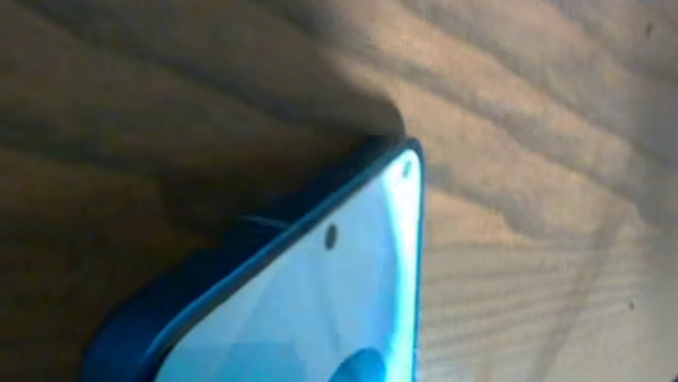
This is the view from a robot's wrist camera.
**Question:** Distance between pixel column 309, row 311 and pixel column 80, row 86 please
[meters] No need to be exact.
**Answer:** About 0.05 metres, straight-line.

**Question:** Ranking pixel column 309, row 311 and pixel column 442, row 246 by distance from the camera, which comes out farther?
**Answer:** Probably pixel column 442, row 246.

**Question:** If you stretched a string from pixel column 442, row 246 straight to pixel column 77, row 221, how long would it be, in meters? No need to be exact.
**Answer:** 0.08 metres

**Question:** what depth is pixel column 272, row 358 at
[meters] No need to be exact.
**Answer:** Somewhere near 0.08 metres.

**Question:** camera to pixel column 80, row 86 distance pls
[meters] No need to be exact.
**Answer:** Roughly 0.07 metres from the viewpoint.

**Question:** how far away is pixel column 446, row 228 from the camera in this shot
[meters] No need to be exact.
**Answer:** Somewhere near 0.13 metres.

**Question:** How far from the camera would you say pixel column 77, row 221 is, in meters? No need to be exact.
**Answer:** It's 0.07 metres away.

**Question:** From this vantage point, how far off is pixel column 348, row 217, in meters? No need to be exact.
**Answer:** The camera is 0.09 metres from pixel column 348, row 217.

